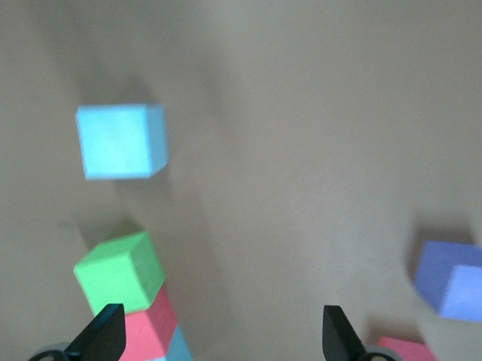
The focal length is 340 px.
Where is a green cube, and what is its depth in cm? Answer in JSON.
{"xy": [122, 272], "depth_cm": 32.8}
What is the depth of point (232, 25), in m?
0.32
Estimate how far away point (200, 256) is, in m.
0.39
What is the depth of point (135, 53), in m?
0.33
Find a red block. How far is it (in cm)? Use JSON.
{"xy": [150, 327], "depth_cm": 34.4}
